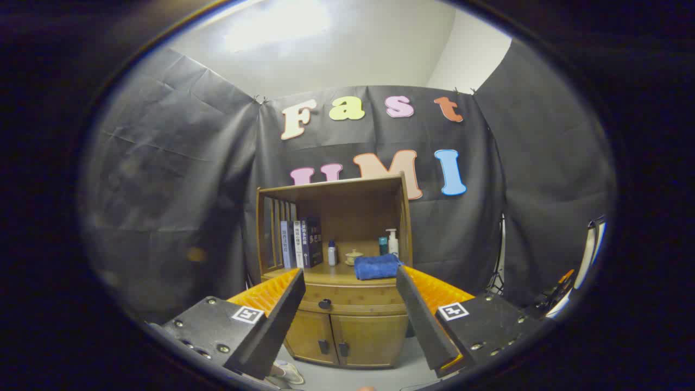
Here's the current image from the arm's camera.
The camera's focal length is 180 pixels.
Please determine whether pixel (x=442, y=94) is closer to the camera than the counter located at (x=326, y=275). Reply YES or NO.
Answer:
NO
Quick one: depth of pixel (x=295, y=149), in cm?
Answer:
Pixel (x=295, y=149) sits about 104.0 centimetres away.
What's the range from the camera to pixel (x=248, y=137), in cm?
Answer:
Depth: 100.7 centimetres.
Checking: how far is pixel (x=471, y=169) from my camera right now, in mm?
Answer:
About 898 millimetres.
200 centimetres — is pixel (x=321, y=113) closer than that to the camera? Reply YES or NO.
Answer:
YES
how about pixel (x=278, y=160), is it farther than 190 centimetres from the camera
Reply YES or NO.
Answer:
NO
